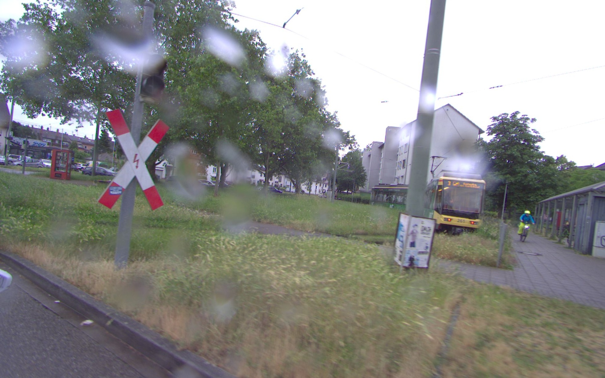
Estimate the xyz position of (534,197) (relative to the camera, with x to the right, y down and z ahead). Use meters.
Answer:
(23.52, 0.02, 31.67)

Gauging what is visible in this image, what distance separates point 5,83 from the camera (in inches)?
822

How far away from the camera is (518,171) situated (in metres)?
33.0

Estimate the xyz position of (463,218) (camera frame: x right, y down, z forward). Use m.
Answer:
(7.80, 0.97, 15.14)

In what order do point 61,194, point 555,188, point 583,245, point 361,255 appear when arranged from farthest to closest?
point 555,188
point 583,245
point 61,194
point 361,255

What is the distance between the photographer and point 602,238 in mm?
12173

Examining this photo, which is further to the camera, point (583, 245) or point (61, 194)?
point (583, 245)

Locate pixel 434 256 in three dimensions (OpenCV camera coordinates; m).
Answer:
(2.36, 1.04, 5.62)

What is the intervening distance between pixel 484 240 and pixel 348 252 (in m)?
7.44

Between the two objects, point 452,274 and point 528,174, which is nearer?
point 452,274

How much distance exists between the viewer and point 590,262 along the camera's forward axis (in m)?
10.4

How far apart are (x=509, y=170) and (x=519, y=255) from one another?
27983mm

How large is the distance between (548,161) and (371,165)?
46281 mm

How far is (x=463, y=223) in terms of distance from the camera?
14915 millimetres

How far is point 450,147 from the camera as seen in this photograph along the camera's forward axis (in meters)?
50.5

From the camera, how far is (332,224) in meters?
12.3

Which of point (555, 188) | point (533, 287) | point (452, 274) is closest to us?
point (452, 274)

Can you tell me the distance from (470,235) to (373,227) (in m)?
4.07

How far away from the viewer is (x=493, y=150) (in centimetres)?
3580

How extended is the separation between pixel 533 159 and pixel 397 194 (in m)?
15.2

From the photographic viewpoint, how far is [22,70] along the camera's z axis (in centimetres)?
2238

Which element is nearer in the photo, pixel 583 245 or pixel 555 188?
pixel 583 245

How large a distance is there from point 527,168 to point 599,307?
111 ft
